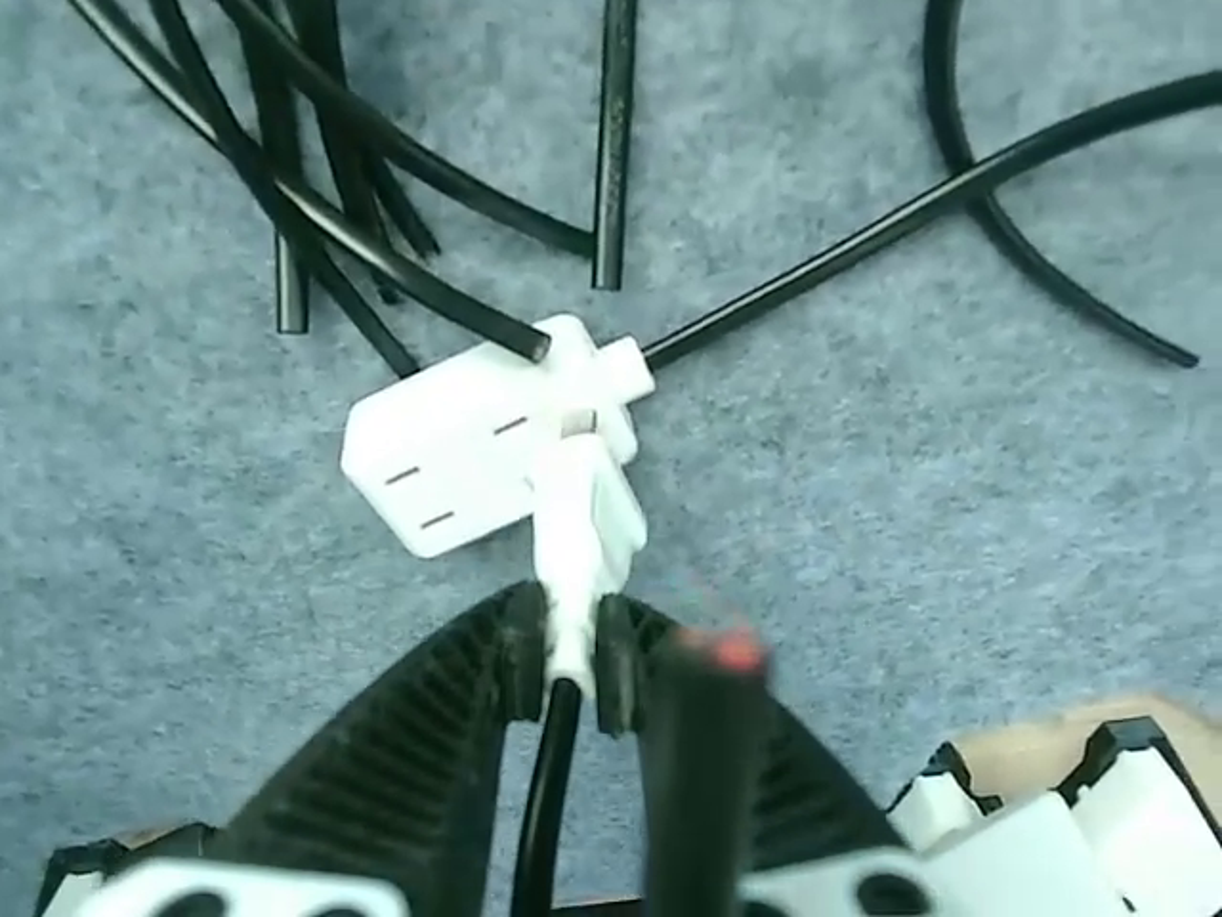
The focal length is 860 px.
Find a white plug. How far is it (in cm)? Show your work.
Pixel: (443, 447)
Opposite edges: (366, 495), (644, 361)
Size in the image = √((644 − 366)² + (495 − 361)²) = 309 px
Physical size ≈ 5.6 cm
Depth = focal length × physical size / size in the image = 860 × 5.6 / 309 = 15.6 cm
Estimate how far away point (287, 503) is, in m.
0.179
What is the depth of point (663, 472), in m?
0.180
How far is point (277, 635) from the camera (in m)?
0.195
